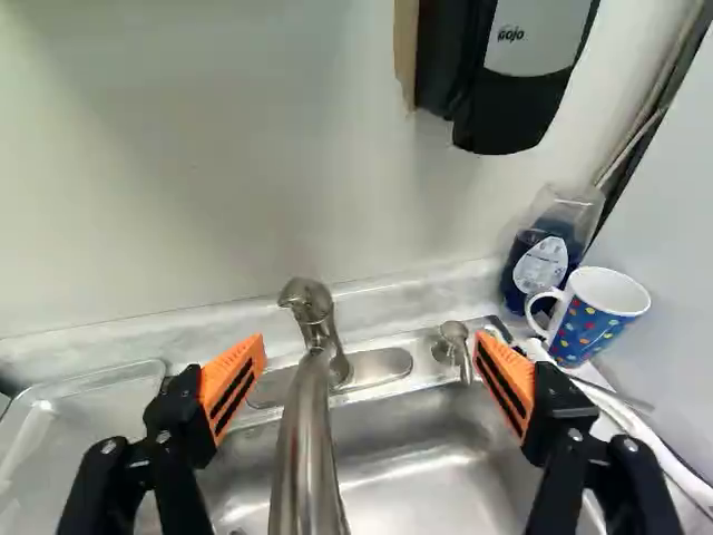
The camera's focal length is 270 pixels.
<question>Camera distance of the point at (436, 514)?</question>
<answer>Approximately 44.7 cm</answer>
<question>Tell me the distance from the viewpoint to the faucet @ (306, 447).</question>
<answer>Approximately 16.8 cm</answer>
<question>What's nearer the camera in this picture, the point at (591, 337) or the point at (440, 399)?</question>
<answer>The point at (591, 337)</answer>
<question>The point at (103, 305) is how far from the camera?</question>
<answer>Approximately 37.6 cm</answer>
